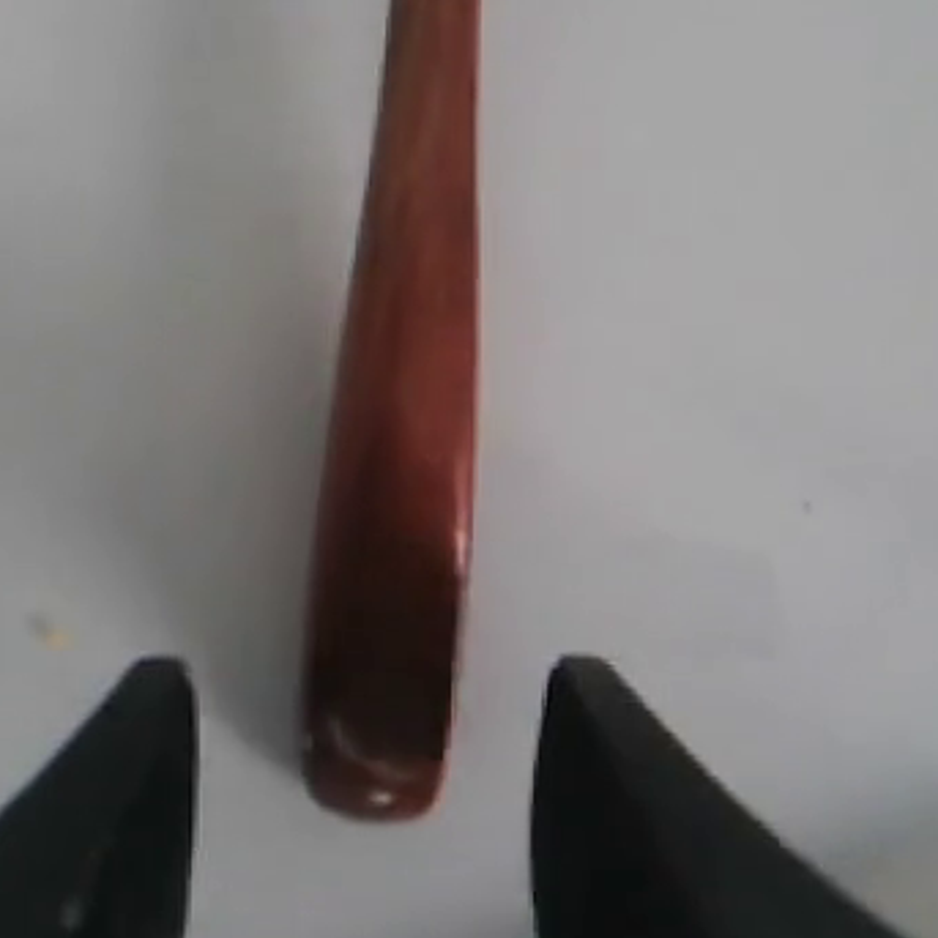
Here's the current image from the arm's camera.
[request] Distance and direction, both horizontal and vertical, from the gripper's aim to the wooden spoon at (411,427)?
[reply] Right 0.4cm / up 2.7cm.
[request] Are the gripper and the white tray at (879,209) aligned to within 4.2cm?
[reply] No.
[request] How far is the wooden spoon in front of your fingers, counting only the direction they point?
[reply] 1.1cm.
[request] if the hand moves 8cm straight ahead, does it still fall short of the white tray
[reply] No.
